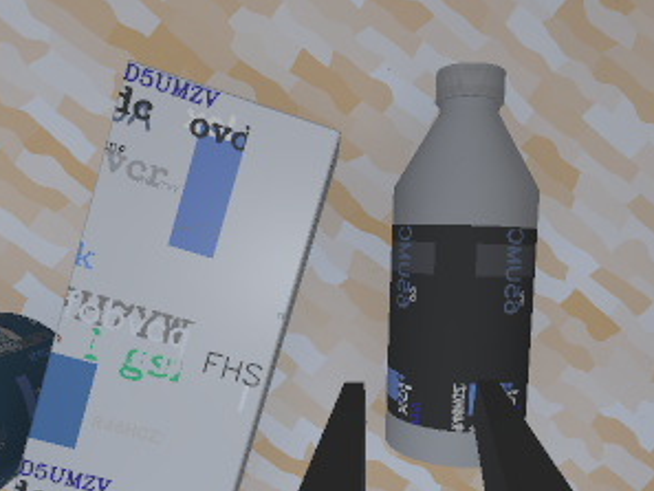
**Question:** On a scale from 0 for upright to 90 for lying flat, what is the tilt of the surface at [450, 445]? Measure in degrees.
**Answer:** 74

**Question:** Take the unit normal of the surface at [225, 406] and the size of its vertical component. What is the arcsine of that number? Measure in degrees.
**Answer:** 90

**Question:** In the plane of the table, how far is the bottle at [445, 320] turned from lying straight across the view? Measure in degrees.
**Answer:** 88

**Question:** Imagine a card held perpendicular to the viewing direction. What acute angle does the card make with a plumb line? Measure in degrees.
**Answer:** 89

